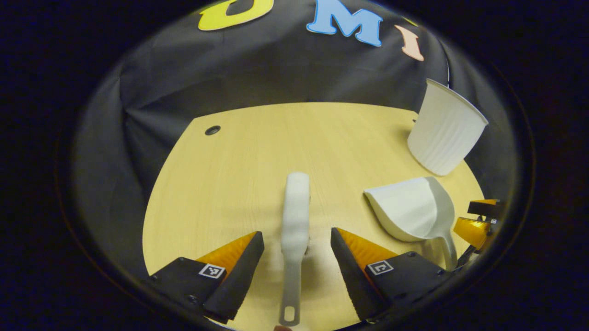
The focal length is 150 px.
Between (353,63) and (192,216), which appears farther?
(353,63)

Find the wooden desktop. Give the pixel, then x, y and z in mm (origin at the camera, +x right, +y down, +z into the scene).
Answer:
(239,184), at (-113, 39, 288)

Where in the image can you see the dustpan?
[412, 209]

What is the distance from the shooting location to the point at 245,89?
0.46 metres

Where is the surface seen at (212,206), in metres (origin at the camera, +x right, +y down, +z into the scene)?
(-0.161, 0.087, 0.251)

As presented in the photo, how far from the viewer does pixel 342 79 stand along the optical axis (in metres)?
0.47

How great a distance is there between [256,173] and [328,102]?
46.3 cm

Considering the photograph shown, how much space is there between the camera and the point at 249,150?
0.36 meters

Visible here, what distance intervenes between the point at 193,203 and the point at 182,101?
0.52 metres

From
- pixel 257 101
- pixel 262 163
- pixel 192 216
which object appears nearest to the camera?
pixel 192 216

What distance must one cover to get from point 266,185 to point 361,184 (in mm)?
195

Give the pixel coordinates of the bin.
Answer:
(444, 129)

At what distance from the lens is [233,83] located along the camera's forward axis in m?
0.43

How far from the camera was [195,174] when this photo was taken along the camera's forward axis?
0.31m

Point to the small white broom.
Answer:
(294, 225)

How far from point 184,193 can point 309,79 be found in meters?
0.58

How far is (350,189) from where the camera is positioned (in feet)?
0.91

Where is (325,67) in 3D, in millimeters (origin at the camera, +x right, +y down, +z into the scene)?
(118, -431, 425)

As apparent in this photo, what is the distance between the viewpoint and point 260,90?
48.0cm

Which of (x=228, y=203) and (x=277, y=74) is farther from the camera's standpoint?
(x=277, y=74)

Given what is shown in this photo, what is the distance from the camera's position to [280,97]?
518 mm
